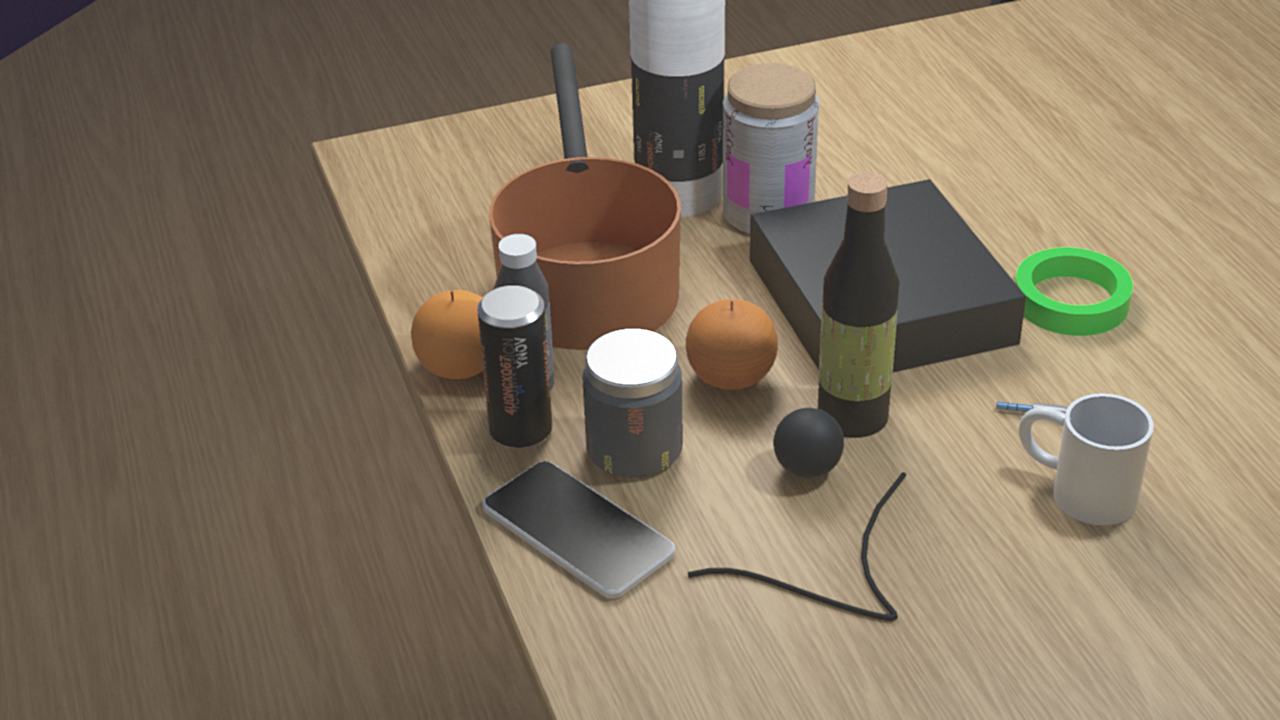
[INFO] greater camera distance (the pot seen at (594, 227), the ball seen at (808, 443)): pot
[INFO] the can seen at (515, 366) range from camera (meters): 1.44
[INFO] Euclidean the spot at (141, 466)–the ball seen at (808, 443) (meters): 1.70
[INFO] line length the can seen at (515, 366) to the spot at (523, 297) (meters): 0.06
[INFO] the spot at (593, 459) depth (meters): 1.48
